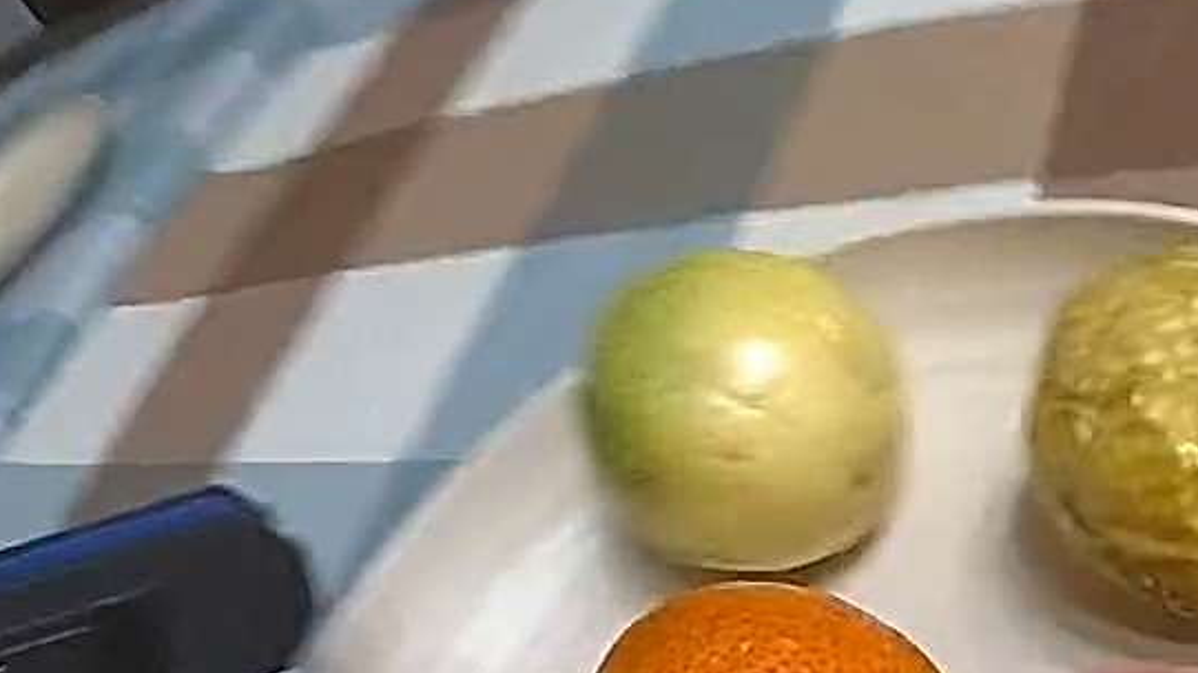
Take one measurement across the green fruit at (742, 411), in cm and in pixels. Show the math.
Actual size: about 4.6 cm
Edge pixels: (583, 411), (902, 411)
Apparent size = 902 - 583 = 319 px
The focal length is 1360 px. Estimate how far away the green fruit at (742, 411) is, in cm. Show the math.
Depth = focal length * actual size / apparent size = 1360 * 4.6 / 319 = 19.6 cm
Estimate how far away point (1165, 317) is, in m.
0.156
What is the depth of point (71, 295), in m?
0.697
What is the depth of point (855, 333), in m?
0.194
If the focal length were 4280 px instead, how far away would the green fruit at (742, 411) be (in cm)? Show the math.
Depth = focal length * actual size / apparent size = 4280 * 4.6 / 319 = 61.7 cm
